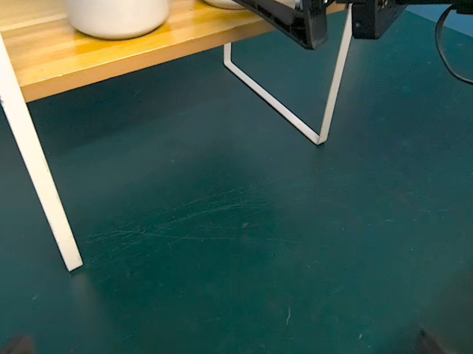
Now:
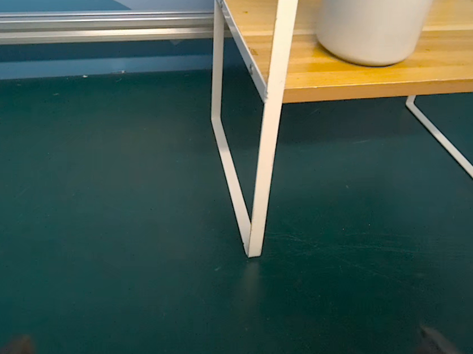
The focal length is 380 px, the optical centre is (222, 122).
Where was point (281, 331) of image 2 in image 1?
[109, 334]
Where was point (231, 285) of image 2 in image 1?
[55, 308]
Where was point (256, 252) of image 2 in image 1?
[75, 262]
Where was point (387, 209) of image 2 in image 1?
[212, 170]
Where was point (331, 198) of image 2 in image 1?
[157, 177]
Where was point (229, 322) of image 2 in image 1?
[51, 348]
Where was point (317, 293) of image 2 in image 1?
[146, 279]
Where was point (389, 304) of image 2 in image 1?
[217, 262]
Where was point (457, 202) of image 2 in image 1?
[274, 143]
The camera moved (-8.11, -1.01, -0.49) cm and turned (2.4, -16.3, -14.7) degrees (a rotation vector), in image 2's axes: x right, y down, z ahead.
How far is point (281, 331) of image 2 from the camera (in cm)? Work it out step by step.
Match in image 1: (109, 334)
Lens distortion: small, but non-square pixels can throw off triangulation
Depth by eye: about 28.7 cm
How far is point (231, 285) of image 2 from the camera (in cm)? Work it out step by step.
Match in image 1: (55, 308)
Lens distortion: small, but non-square pixels can throw off triangulation
Depth by eye: about 31.3 cm
